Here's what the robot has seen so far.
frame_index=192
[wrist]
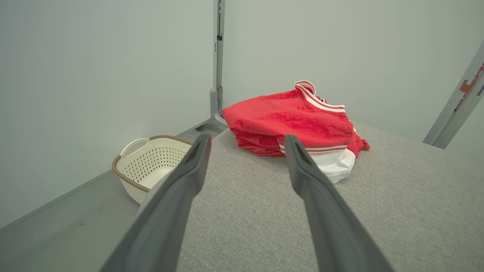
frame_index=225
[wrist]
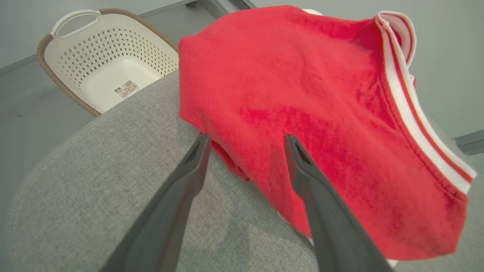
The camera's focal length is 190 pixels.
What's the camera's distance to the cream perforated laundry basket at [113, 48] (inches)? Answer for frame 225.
About 19.5 inches.

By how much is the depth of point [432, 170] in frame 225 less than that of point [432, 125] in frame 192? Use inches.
20.3 inches.

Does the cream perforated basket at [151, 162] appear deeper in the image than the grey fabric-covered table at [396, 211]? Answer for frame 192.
Yep.

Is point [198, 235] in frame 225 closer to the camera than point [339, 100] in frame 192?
Yep.

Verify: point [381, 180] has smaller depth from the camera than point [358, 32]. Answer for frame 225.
Yep.

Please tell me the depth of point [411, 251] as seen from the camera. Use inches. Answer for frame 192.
About 7.9 inches.

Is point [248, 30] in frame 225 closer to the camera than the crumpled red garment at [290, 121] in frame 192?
Yep.

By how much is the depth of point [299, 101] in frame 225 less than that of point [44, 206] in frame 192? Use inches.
14.3 inches.

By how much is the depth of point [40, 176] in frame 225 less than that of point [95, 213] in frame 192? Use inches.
15.8 inches.

